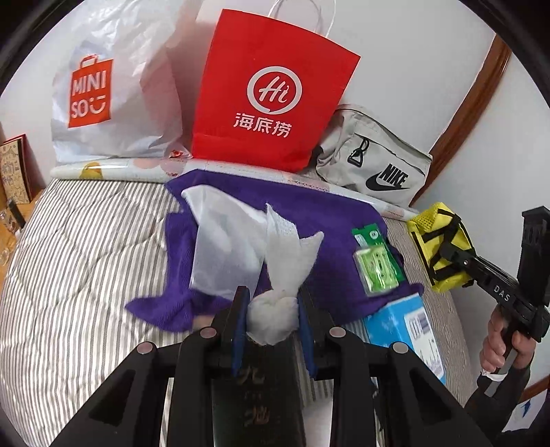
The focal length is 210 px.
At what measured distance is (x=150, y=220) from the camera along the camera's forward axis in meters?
0.25

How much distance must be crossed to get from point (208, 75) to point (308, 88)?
15.7 centimetres

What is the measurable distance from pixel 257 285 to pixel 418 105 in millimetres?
628

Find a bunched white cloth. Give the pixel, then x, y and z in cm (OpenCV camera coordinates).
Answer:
[285,268], at (0.9, 1.9, 13.7)

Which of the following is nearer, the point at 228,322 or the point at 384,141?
the point at 228,322

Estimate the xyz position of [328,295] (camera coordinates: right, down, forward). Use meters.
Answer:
(0.074, 0.075, 0.265)

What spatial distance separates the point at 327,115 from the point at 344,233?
0.21 metres

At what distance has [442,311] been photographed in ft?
1.13

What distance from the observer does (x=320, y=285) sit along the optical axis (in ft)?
0.89

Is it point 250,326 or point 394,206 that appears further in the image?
point 394,206

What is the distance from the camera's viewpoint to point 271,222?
15.9 cm

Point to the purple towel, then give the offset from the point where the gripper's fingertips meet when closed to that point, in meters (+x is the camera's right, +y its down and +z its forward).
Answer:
(309, 213), offset (0.064, -0.077, 0.217)

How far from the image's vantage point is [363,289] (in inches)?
11.37

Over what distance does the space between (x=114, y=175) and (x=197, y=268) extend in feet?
0.72

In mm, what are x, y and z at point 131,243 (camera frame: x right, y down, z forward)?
(-173, 5, 220)

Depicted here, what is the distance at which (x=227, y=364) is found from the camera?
6.5 cm

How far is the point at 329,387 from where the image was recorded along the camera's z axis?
0.19 m

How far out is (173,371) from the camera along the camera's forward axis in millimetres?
64

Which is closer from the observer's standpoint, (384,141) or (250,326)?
(250,326)
